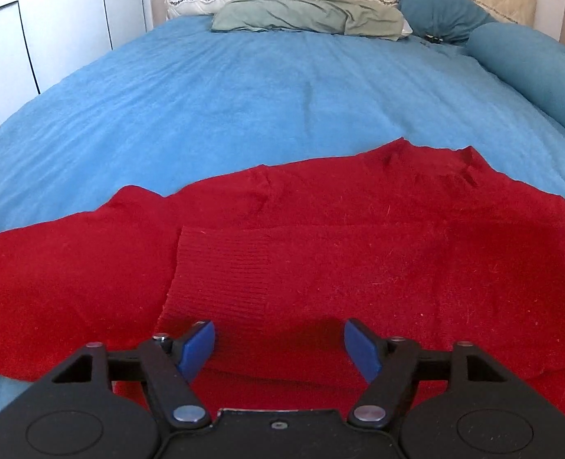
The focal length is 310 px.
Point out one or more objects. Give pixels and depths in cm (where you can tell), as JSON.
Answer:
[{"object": "blue bedspread", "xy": [241, 91], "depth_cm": 38.1}, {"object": "grey-green pillow", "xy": [307, 19], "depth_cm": 77.0}, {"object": "red sweater", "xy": [323, 226], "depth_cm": 18.9}, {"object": "long teal bolster", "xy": [545, 78]}]

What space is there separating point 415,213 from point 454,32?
1.152 m

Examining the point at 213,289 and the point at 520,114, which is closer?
the point at 213,289

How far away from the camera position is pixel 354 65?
1.660ft

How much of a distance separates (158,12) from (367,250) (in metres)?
1.585

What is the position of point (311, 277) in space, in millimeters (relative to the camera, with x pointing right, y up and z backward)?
(16, -26, -160)

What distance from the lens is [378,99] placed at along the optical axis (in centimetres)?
38.0

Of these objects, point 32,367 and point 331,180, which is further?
point 331,180

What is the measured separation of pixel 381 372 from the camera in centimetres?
7.4

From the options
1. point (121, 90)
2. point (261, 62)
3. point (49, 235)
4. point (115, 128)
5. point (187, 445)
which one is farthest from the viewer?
point (261, 62)

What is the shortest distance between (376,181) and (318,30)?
796 mm

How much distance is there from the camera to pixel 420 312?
15.0 cm

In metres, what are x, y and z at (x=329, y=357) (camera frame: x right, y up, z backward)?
(0.023, -0.061, -0.132)

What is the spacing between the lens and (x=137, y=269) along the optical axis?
0.166 m

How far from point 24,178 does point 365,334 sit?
1.202ft

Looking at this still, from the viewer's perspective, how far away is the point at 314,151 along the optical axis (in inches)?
10.61

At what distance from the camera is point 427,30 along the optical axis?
0.887 metres

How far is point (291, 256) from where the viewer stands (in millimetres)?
168
